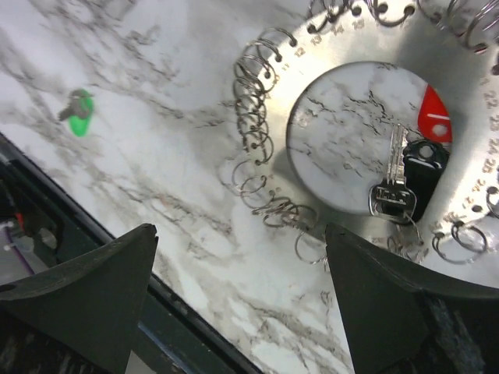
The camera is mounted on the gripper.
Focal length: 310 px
> Want the red tag at <433, 121> closer to the image centre? Push it from which side, left or right?
right
> Using clock directions with 12 straight ahead, is the red tag at <433, 121> nearer 9 o'clock or 3 o'clock for someone behind the camera facing the same way?
3 o'clock
> Should the gripper head right in the camera's view if it wants to get sideways closer to the silver key at <392, 202>?
yes
